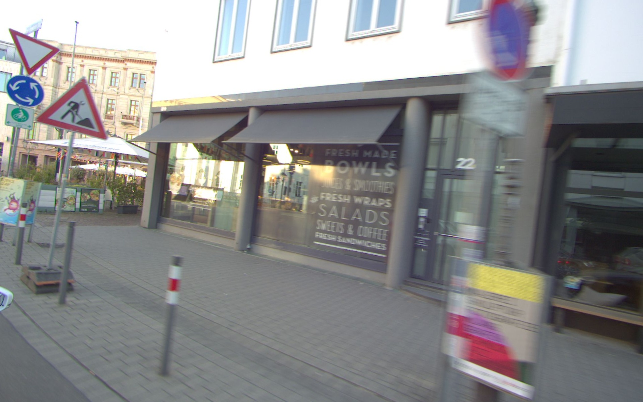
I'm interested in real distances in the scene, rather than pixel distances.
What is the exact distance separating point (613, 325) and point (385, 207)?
422cm

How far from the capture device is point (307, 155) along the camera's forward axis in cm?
991

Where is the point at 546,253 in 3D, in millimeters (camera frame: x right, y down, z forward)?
(3670, 686, 5426)

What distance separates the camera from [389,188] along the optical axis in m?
7.35

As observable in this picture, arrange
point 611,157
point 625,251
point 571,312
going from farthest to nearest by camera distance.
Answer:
point 625,251
point 611,157
point 571,312

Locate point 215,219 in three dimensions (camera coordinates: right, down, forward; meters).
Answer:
(-6.41, 0.55, 19.77)

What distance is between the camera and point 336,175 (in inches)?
317

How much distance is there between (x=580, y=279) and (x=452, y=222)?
2.35 meters

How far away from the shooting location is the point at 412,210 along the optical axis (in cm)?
684

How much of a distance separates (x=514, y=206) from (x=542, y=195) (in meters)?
3.65

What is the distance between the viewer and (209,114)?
407 inches

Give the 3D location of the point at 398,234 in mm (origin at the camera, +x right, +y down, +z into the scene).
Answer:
(1559, 489, 6825)

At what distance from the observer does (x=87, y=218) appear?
11927 mm

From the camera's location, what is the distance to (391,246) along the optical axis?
7.27 metres

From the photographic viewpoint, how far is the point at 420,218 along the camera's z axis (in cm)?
703

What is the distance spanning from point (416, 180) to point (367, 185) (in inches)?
48.1

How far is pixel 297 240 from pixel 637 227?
1210 cm

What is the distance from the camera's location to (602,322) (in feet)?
17.0

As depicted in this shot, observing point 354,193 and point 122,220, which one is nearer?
point 354,193

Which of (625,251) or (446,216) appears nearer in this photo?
(446,216)

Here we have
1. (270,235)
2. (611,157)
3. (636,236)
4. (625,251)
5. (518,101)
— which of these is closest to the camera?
(518,101)

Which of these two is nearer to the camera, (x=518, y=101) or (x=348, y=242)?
(x=518, y=101)

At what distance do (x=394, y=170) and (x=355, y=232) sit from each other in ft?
5.35
